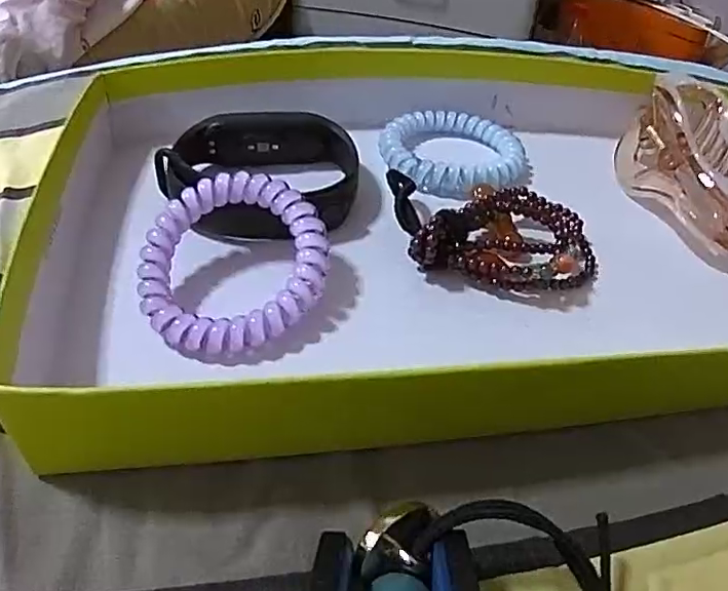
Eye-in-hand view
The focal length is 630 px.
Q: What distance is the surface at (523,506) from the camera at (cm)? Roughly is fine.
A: The surface at (523,506) is at a depth of 13 centimetres.
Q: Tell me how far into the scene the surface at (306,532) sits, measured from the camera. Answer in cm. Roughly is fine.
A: The estimated depth of the surface at (306,532) from the camera is 13 centimetres.
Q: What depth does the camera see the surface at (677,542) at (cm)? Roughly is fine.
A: The camera is separated from the surface at (677,542) by 13 centimetres.
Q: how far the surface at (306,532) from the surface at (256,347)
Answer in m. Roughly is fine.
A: Measured in 3D, the distance from the surface at (306,532) to the surface at (256,347) is 0.05 metres.
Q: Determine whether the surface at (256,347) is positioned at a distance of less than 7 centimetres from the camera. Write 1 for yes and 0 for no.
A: 0
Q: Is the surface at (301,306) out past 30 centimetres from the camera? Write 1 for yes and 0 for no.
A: 0
